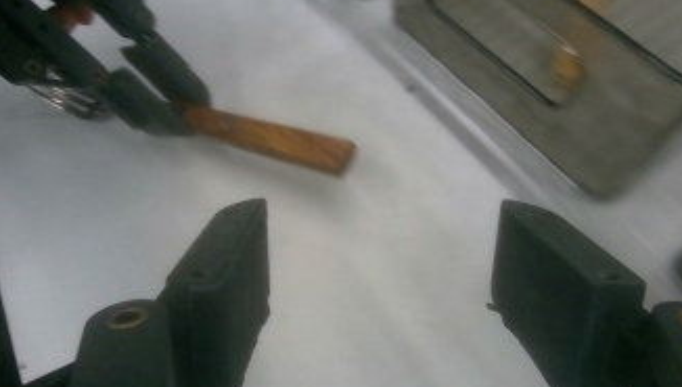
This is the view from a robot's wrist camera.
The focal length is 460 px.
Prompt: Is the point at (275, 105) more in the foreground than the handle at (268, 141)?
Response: no

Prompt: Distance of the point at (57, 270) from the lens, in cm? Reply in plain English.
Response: Depth: 21.2 centimetres.

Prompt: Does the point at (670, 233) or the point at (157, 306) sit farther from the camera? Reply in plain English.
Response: The point at (670, 233) is further away.

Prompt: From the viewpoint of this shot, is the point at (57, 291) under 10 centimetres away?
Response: no

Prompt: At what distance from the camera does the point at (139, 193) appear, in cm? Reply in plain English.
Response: I'd say 22.5 centimetres.

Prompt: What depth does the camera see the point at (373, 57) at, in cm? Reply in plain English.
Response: 24.5 centimetres from the camera.

